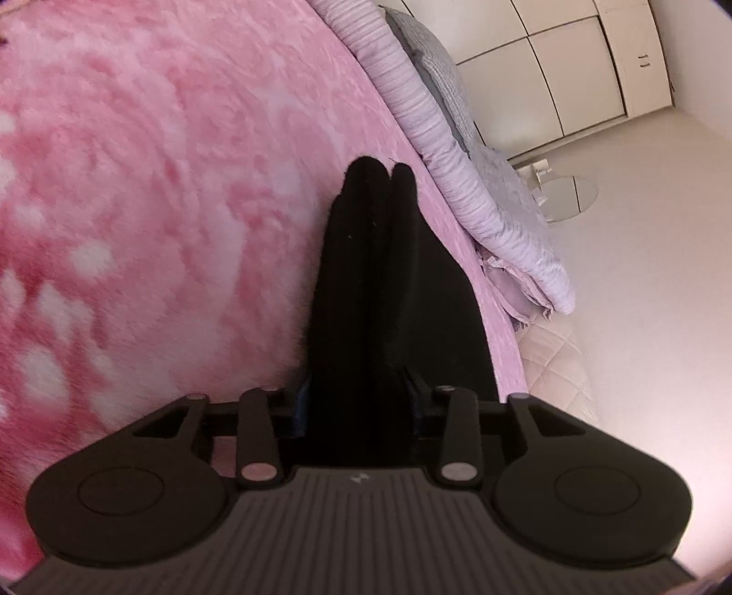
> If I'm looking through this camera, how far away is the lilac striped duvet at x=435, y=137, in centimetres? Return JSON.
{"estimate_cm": 76.0}
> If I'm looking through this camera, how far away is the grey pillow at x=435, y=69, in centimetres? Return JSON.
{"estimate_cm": 69.1}
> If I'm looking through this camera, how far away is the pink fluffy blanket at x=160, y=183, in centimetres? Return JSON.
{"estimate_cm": 12.2}
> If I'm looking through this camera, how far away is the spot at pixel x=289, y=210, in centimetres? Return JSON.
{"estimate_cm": 21.1}
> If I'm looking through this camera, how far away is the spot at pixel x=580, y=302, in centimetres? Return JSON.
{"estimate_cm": 139.8}
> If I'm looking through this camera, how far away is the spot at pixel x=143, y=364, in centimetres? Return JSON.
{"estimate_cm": 9.2}
